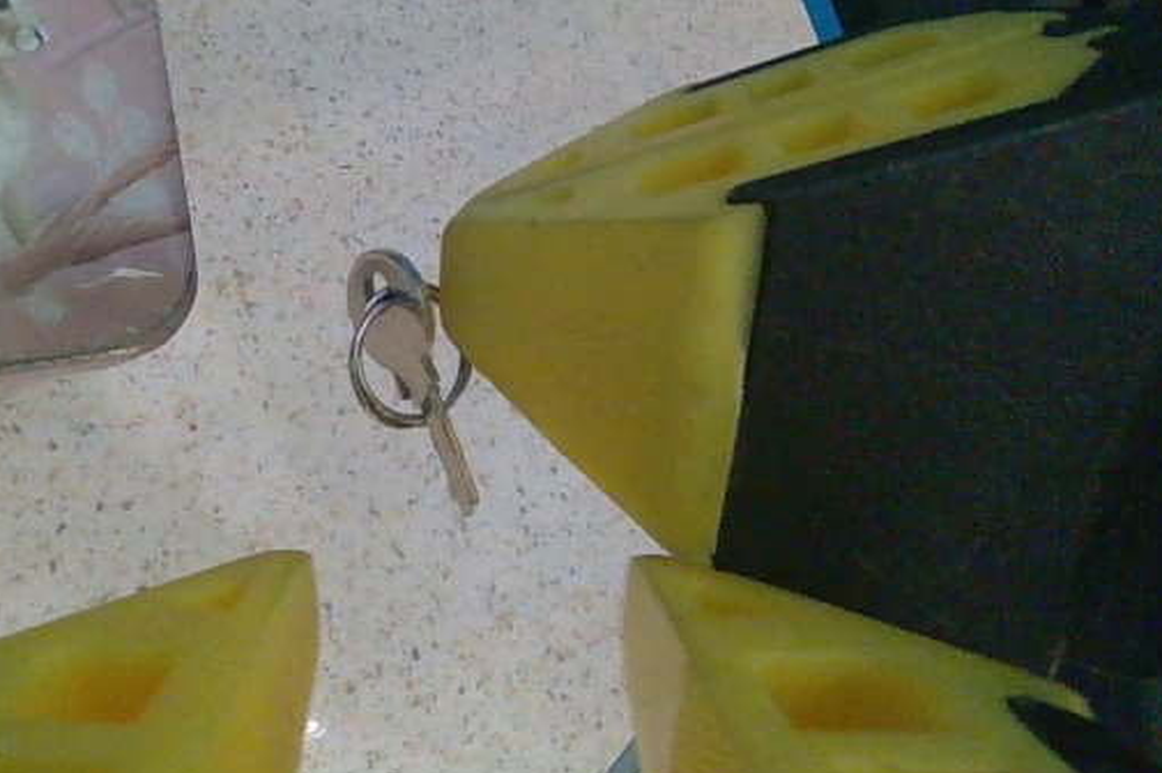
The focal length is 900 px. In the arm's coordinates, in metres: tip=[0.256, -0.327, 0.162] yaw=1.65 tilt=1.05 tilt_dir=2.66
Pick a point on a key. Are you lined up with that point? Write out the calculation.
Key: pixel (399, 334)
Going straight down, the gripper lands at: (20, 591)
Gap right in the picture ≈ -0.008 m, after correcting for the viewing angle (in raw pixels, the point is right of the landing spot)
Gap up in the picture ≈ 0.028 m
Picture right, in the arm's axes = (cos(yaw), sin(yaw)) = (cos(1.65), sin(1.65)) = (-0.079, 0.997)
Picture up, in the arm's axes = (-sin(yaw), cos(yaw)) = (-0.997, -0.079)
Move = gap right × picture right + gap up × picture up = -0.008 × (-0.079, 0.997) + 0.028 × (-0.997, -0.079) = (-0.027, -0.010) m
Target = tip + move = (0.256, -0.327) + (-0.027, -0.010) = (0.229, -0.337) m
Distance to move = √((-0.027)² + (-0.010)²) = 0.029 m
Lined up (within 0.02 m)? 0.029 ≥ 0.02, so no
